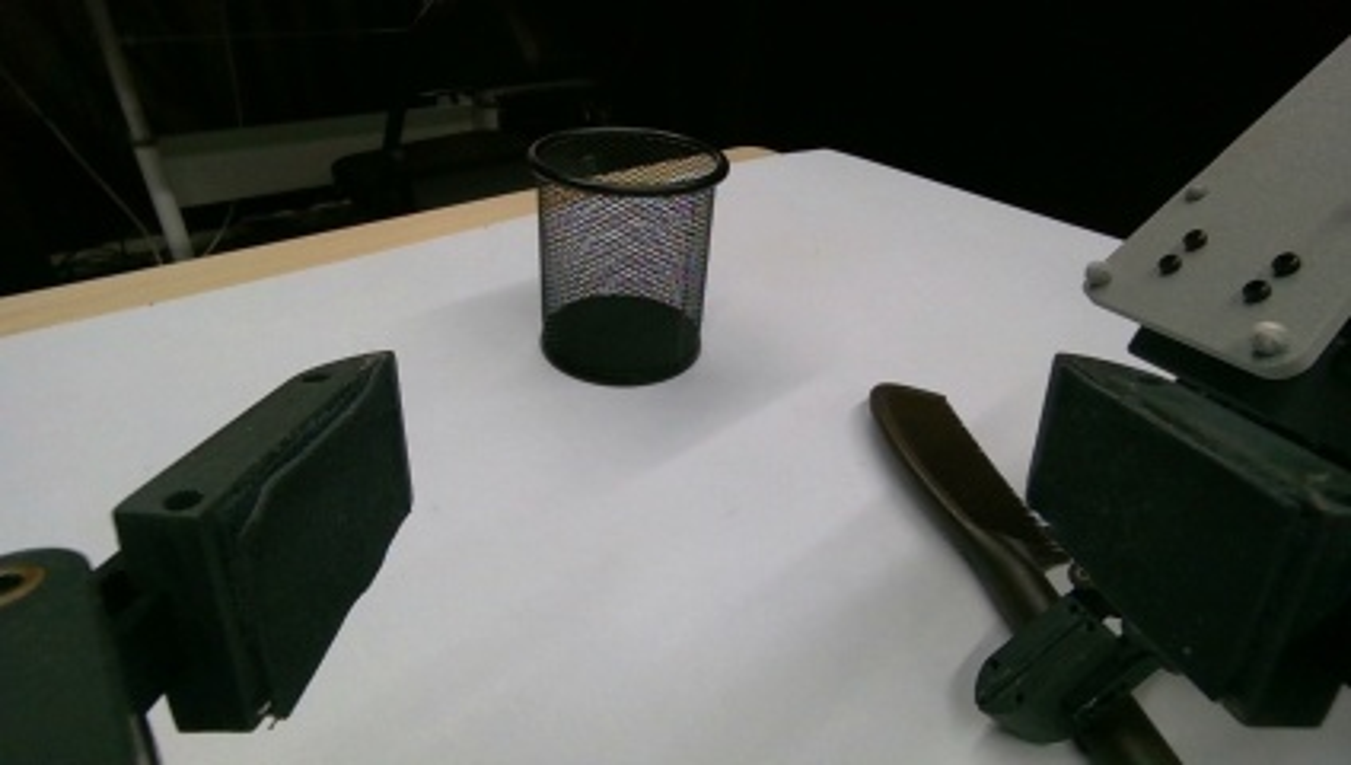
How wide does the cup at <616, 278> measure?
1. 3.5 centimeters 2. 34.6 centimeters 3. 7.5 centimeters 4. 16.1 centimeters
3
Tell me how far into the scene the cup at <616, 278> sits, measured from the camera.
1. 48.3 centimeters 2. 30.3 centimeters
2
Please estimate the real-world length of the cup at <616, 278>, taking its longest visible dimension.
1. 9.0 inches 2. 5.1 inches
2
